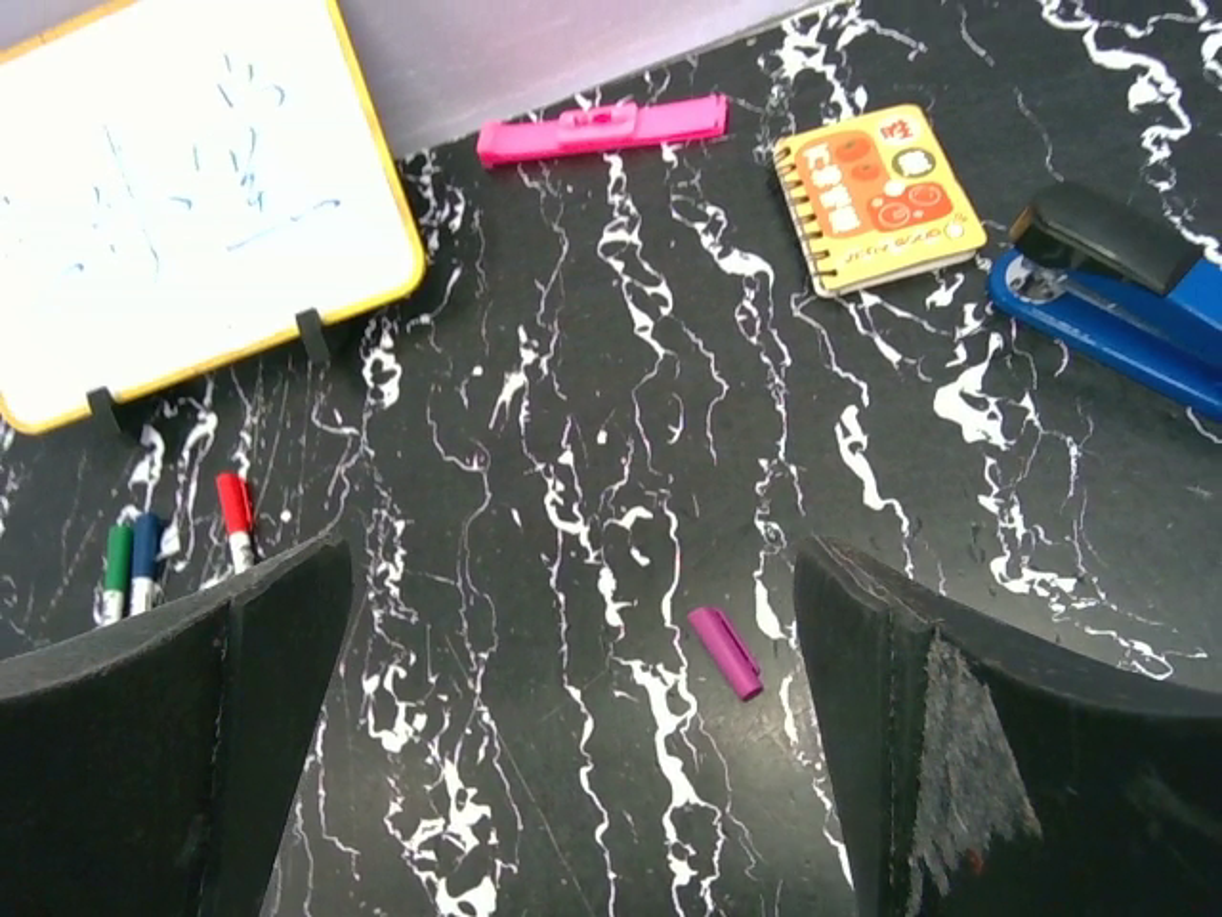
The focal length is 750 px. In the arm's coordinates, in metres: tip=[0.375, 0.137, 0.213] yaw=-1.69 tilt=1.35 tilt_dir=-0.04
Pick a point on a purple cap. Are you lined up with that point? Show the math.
Purple cap: at (728, 648)
Going straight down, the gripper lands at: (734, 699)
Gap right in the picture ≈ 0.001 m
Gap up in the picture ≈ 0.019 m
Picture right, in the arm's axes = (cos(yaw), sin(yaw)) = (cos(-1.69), sin(-1.69)) = (-0.119, -0.993)
Picture up, in the arm's axes = (-sin(yaw), cos(yaw)) = (0.993, -0.119)
Move = gap right · picture right + gap up · picture up = 0.001 · (-0.119, -0.993) + 0.019 · (0.993, -0.119) = (0.019, -0.003) m
New position = tip + move = (0.375, 0.137) + (0.019, -0.003) = (0.394, 0.134) m
Distance to move = √(0.019² + (-0.003)²) = 0.019 m
Lined up (within 0.02 m)? 0.019 < 0.02, so yes
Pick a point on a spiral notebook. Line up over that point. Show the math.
Spiral notebook: at (881, 209)
Going straight down, the gripper lands at: (734, 699)
Gap right in the picture ≈ 0.098 m
Gap up in the picture ≈ 0.231 m
Picture right, in the arm's axes = (cos(yaw), sin(yaw)) = (cos(-1.69), sin(-1.69)) = (-0.119, -0.993)
Picture up, in the arm's axes = (-sin(yaw), cos(yaw)) = (0.993, -0.119)
Move = gap right · picture right + gap up · picture up = 0.098 · (-0.119, -0.993) + 0.231 · (0.993, -0.119) = (0.218, -0.125) m
New position = tip + move = (0.375, 0.137) + (0.218, -0.125) = (0.593, 0.012) m
Distance to move = √(0.218² + (-0.125)²) = 0.251 m
Lined up already (within 0.02 m)? 0.251 ≥ 0.02, so no
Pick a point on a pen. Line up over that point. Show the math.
Pen: at (146, 539)
Going straight down, the gripper lands at: (734, 699)
Gap right in the picture ≈ -0.333 m
Gap up in the picture ≈ 0.107 m
Picture right, in the arm's axes = (cos(yaw), sin(yaw)) = (cos(-1.69), sin(-1.69)) = (-0.119, -0.993)
Picture up, in the arm's axes = (-sin(yaw), cos(yaw)) = (0.993, -0.119)
Move = gap right · picture right + gap up · picture up = -0.333 · (-0.119, -0.993) + 0.107 · (0.993, -0.119) = (0.146, 0.318) m
New position = tip + move = (0.375, 0.137) + (0.146, 0.318) = (0.521, 0.455) m
Distance to move = √(0.146² + 0.318²) = 0.350 m
Lined up already (within 0.02 m)? 0.350 ≥ 0.02, so no
